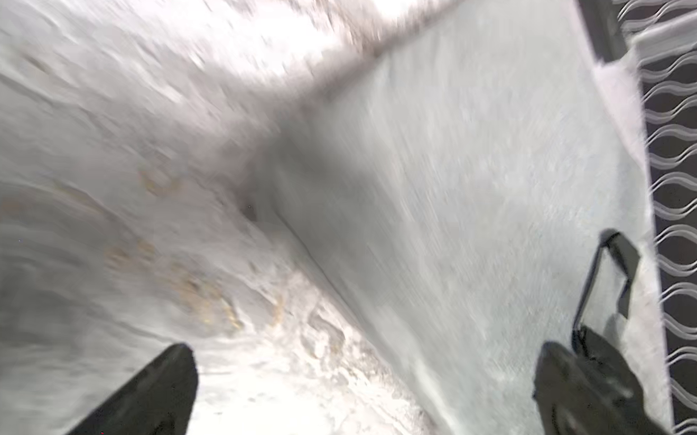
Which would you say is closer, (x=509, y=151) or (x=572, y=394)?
(x=572, y=394)

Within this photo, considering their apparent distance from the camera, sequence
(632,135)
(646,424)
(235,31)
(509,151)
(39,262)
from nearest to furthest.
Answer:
(646,424) → (39,262) → (235,31) → (509,151) → (632,135)

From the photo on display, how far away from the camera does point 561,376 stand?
0.086 metres

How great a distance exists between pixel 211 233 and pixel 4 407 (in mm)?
78

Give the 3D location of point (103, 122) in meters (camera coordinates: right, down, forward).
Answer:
(-0.095, -0.035, 0.140)

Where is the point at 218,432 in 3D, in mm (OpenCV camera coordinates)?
(-53, 81, 161)

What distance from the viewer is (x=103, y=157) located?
0.459ft

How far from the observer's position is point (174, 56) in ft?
0.507

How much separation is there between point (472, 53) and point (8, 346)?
268 mm

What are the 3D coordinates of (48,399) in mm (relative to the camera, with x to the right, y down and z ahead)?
(-99, 55, 131)

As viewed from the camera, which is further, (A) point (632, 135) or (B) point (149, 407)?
(A) point (632, 135)

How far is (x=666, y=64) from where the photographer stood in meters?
0.615

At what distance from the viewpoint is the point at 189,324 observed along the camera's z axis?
15.6 centimetres

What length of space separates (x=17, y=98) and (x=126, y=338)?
3.48 inches

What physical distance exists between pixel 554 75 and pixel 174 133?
0.985ft

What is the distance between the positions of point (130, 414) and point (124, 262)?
0.077m

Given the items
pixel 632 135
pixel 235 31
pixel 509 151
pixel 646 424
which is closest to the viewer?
pixel 646 424

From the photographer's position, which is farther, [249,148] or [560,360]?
[249,148]

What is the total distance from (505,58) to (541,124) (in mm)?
56

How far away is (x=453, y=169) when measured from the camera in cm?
20.7

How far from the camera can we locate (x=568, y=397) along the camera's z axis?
84 millimetres

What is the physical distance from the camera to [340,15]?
0.205 metres

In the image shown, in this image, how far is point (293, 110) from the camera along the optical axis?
0.185 m
